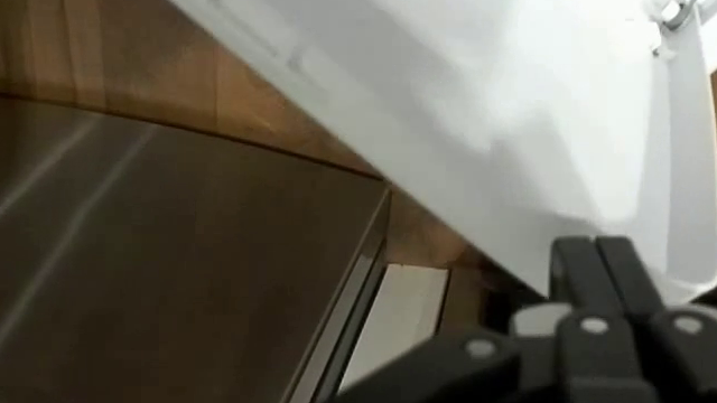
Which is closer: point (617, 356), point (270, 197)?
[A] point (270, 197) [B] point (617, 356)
[B]
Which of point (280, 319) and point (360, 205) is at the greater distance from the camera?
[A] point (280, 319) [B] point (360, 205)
[B]
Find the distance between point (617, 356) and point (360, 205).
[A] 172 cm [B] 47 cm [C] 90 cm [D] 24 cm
[C]
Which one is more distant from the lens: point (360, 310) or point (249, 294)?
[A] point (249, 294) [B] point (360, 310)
[B]
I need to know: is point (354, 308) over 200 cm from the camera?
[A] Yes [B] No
[B]
